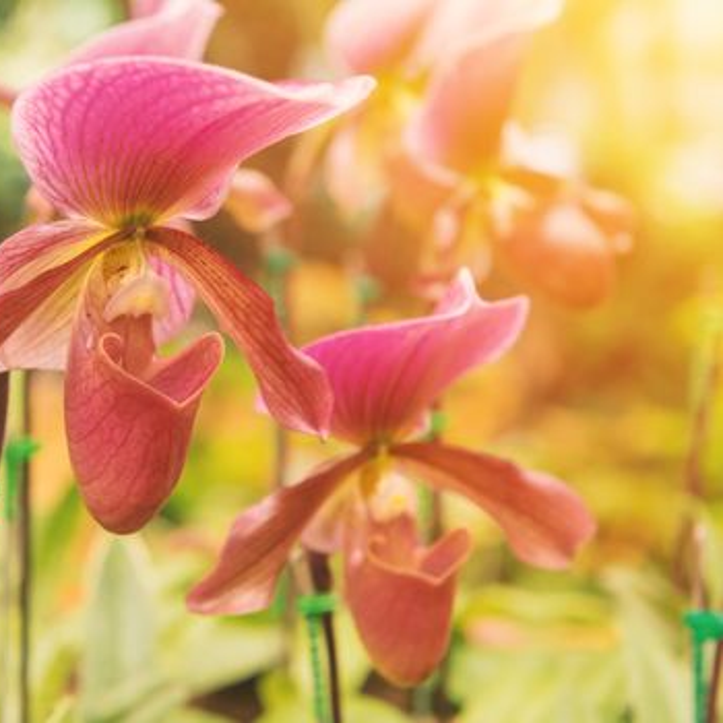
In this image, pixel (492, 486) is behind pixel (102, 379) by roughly 5.2 cm.
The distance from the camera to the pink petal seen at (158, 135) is 32.3 cm.
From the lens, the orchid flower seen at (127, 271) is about 35.8 cm away.
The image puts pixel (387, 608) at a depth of 36.8 cm.
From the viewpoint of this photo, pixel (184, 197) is 34.3 cm away.
